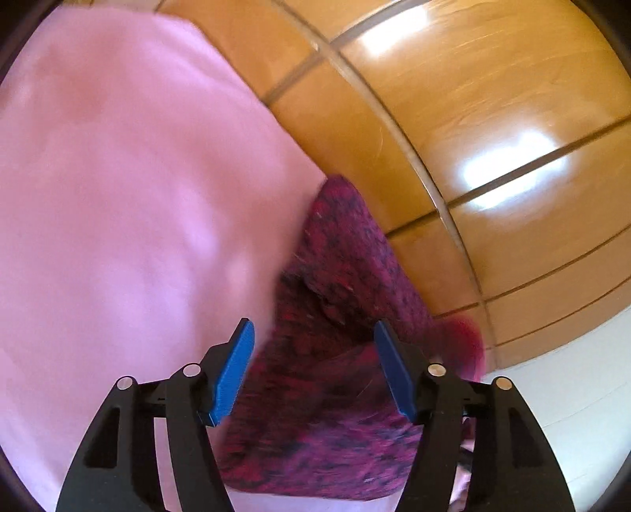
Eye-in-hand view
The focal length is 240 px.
- which is nearer, the spot at pixel (329,60) or the spot at pixel (471,234)
- The spot at pixel (329,60).
- Can you tell how far the spot at pixel (216,378) is from the camera?
- 7.1 cm.
- What is the depth value of the spot at pixel (464,229)?
- 49.6 cm.
- Ranking the spot at pixel (130,343) and the spot at pixel (251,253) by distance from the camera, which comes out farther?
- The spot at pixel (251,253).
- How far from the camera would you say the spot at pixel (131,215) is?
- 13.3 cm.
